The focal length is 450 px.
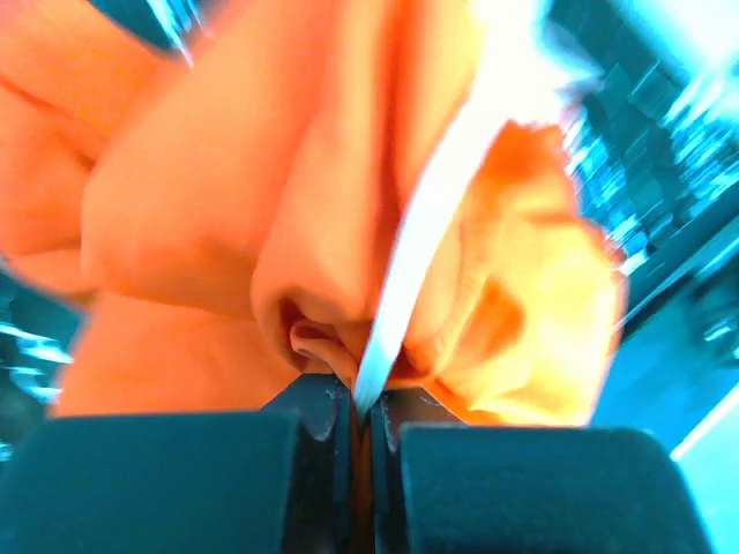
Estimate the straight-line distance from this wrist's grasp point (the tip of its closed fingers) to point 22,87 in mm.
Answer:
148

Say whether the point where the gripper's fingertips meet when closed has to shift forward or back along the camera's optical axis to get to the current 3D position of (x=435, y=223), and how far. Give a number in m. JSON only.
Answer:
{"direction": "back", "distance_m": 0.049}

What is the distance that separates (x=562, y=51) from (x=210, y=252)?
0.275 m

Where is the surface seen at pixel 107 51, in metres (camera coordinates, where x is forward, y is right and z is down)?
(0.168, -0.099, -0.087)

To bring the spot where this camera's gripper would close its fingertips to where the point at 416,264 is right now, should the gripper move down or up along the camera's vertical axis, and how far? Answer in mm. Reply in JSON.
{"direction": "up", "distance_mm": 23}

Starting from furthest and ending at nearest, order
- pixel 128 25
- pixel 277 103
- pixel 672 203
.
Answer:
1. pixel 672 203
2. pixel 128 25
3. pixel 277 103

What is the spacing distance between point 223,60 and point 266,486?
0.472ft

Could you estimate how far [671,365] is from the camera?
366 millimetres

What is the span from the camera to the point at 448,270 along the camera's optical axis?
11.3cm

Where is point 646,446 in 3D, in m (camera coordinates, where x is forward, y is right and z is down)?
(0.033, 0.020, 0.012)

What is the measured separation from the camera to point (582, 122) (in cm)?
31.0

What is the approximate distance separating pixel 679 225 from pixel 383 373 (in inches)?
14.10

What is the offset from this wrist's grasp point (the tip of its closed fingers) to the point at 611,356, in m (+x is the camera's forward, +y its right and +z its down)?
(0.196, 0.187, 0.038)

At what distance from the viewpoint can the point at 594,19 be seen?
30.2 cm

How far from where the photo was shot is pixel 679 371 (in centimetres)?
36.9

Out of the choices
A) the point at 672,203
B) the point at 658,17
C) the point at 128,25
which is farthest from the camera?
the point at 672,203

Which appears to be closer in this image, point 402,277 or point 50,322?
point 402,277

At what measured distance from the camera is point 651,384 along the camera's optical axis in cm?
36.1

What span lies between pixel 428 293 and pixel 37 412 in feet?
0.755

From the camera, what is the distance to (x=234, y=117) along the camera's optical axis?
0.464 feet

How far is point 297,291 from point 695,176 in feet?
1.236

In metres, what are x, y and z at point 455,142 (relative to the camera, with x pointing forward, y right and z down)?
(0.106, 0.020, -0.033)

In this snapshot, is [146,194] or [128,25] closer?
[146,194]

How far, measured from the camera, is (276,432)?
3.6 centimetres

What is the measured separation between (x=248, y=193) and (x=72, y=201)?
7.5 centimetres

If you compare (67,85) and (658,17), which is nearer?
(67,85)

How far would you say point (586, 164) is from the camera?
12.43 inches
